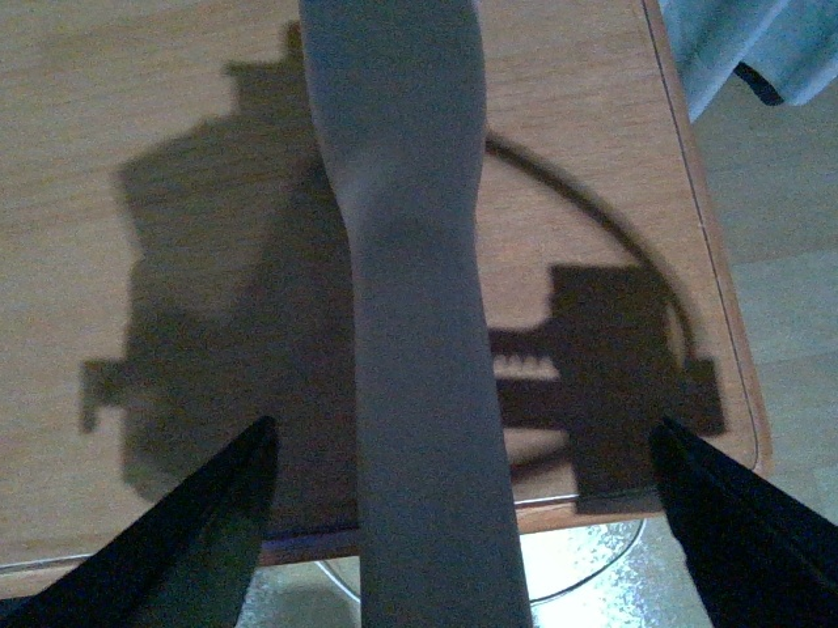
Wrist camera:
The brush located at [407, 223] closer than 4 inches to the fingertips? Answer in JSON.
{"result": true}
